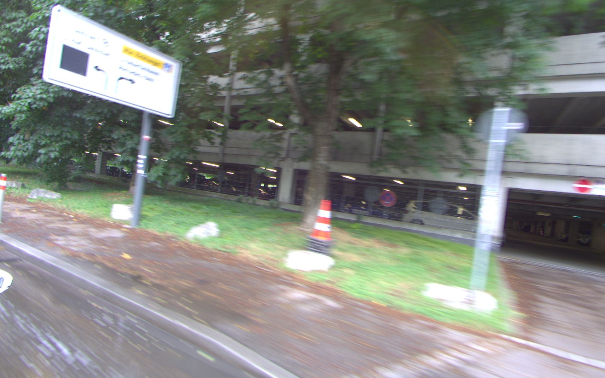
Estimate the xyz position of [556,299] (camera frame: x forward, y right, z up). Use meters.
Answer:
(5.75, 4.67, -1.82)

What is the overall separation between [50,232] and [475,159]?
11.5 meters

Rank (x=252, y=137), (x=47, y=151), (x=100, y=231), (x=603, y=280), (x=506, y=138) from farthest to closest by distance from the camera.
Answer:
(x=252, y=137) > (x=47, y=151) > (x=603, y=280) > (x=100, y=231) > (x=506, y=138)

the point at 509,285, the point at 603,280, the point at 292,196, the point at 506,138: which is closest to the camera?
the point at 506,138

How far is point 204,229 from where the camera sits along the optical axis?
275 inches

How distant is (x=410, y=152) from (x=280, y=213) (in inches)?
214

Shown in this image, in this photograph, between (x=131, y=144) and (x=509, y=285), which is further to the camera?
(x=131, y=144)

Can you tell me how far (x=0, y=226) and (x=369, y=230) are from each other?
9.00 meters

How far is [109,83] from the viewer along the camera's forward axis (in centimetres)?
632

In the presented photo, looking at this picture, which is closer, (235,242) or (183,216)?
(235,242)

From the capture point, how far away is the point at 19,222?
22.0 feet

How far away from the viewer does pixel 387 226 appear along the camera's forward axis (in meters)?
11.4

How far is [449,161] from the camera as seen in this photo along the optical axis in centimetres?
920

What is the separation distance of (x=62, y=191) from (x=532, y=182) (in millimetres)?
16550

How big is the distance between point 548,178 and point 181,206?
469 inches

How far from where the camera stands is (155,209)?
9.95 metres

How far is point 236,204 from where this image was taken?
549 inches

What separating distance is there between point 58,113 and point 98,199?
292 cm

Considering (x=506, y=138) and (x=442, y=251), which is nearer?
(x=506, y=138)

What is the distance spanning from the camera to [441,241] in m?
9.76

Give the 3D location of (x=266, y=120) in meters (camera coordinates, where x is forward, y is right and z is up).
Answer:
(10.19, -1.24, 2.44)

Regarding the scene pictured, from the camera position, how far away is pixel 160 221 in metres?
8.47

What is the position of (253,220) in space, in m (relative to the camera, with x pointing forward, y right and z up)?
(9.60, -1.55, -0.68)
